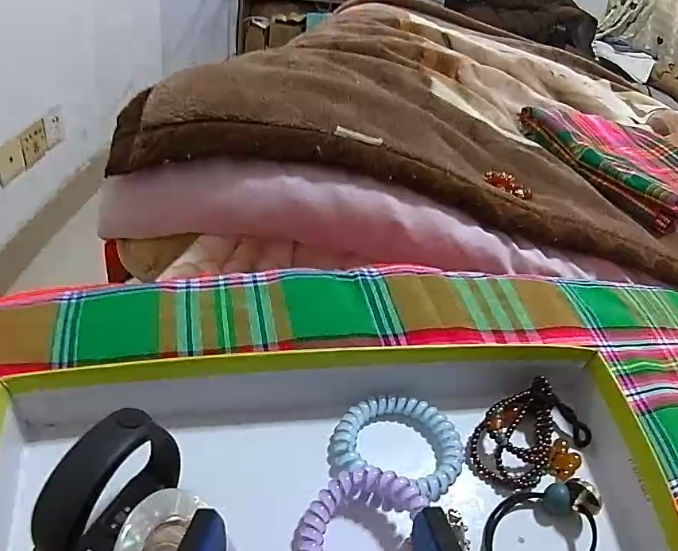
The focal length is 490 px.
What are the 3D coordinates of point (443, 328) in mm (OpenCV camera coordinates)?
(55, 27, 255)

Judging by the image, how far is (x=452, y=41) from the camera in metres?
0.931

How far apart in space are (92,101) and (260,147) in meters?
1.046

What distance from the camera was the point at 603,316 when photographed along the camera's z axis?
0.293 meters

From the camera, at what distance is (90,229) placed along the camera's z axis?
1.137m

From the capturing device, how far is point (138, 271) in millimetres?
444

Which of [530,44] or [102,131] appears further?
[530,44]

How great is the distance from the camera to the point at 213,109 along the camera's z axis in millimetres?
400

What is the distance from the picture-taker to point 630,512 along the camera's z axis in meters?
0.176

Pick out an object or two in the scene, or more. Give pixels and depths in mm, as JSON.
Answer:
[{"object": "tray", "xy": [244, 365], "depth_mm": 189}, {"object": "wristband", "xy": [102, 483], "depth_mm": 118}]

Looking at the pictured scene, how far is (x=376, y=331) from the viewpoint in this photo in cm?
24.8

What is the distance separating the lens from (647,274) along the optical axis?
1.400 ft

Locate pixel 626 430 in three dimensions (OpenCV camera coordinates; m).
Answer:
(0.137, 0.064, 0.192)

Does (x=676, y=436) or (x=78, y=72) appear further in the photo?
(x=78, y=72)

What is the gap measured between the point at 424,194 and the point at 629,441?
0.266 m

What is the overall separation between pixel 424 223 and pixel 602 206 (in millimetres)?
268

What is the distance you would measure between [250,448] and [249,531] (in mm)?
37

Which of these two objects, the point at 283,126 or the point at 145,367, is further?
the point at 283,126
